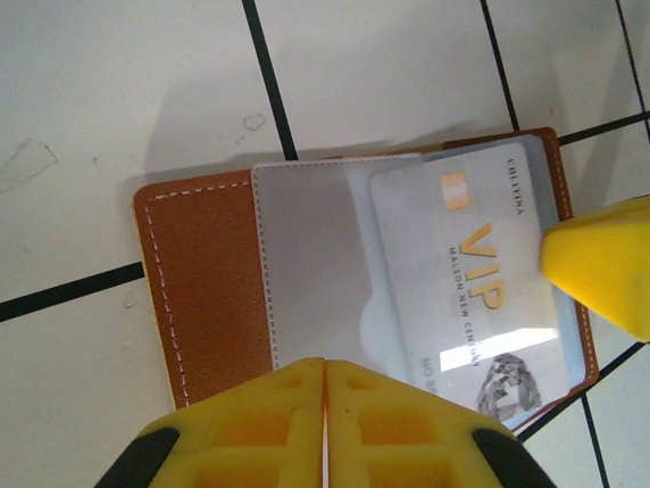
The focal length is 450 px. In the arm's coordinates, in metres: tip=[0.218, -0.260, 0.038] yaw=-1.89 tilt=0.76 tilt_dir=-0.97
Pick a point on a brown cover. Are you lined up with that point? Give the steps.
Brown cover: pixel (197, 225)
Spot straight below the gripper: (275, 361)
Error right in the image ≈ -0.020 m
Error up in the image ≈ 0.035 m
Image right, in the arm's axes = (cos(yaw), sin(yaw)) = (cos(-1.89), sin(-1.89)) = (-0.314, -0.949)
Image up, in the arm's axes = (-sin(yaw), cos(yaw)) = (0.949, -0.314)
Move = error right × image right + error up × image up = -0.020 × (-0.314, -0.949) + 0.035 × (0.949, -0.314) = (0.039, 0.008) m
Goal = tip + move = (0.218, -0.260) + (0.039, 0.008) = (0.257, -0.252) m
Length of the move = √(0.039² + 0.008²) = 0.040 m
Lined up (within 0.02 m)? 0.040 ≥ 0.02, so no
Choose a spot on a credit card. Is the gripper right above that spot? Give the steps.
Credit card: pixel (457, 215)
Spot straight below the gripper: (275, 361)
Error right in the image ≈ 0.056 m
Error up in the image ≈ 0.041 m
Image right, in the arm's axes = (cos(yaw), sin(yaw)) = (cos(-1.89), sin(-1.89)) = (-0.314, -0.949)
Image up, in the arm's axes = (-sin(yaw), cos(yaw)) = (0.949, -0.314)
Move = error right × image right + error up × image up = 0.056 × (-0.314, -0.949) + 0.041 × (0.949, -0.314) = (0.021, -0.066) m
Goal = tip + move = (0.218, -0.260) + (0.021, -0.066) = (0.239, -0.326) m
Length of the move = √(0.021² + (-0.066)²) = 0.069 m
Lined up (within 0.02 m)? 0.069 ≥ 0.02, so no
